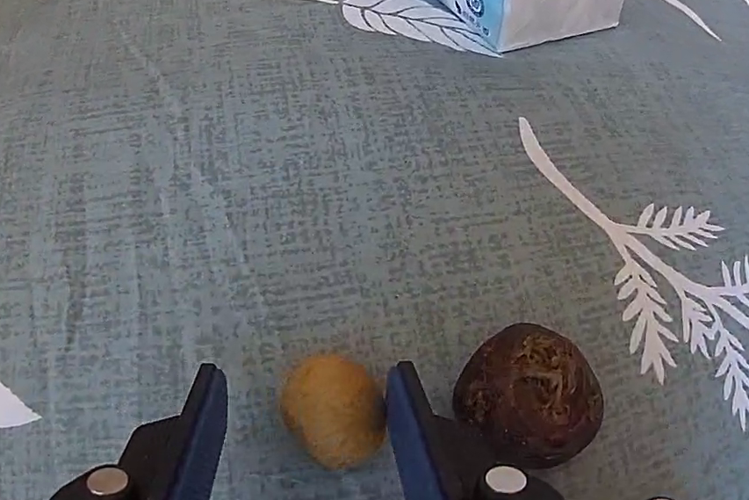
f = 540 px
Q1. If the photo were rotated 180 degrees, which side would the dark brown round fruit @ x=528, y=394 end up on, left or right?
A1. left

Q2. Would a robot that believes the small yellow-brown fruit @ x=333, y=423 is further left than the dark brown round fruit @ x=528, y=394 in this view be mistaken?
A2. no

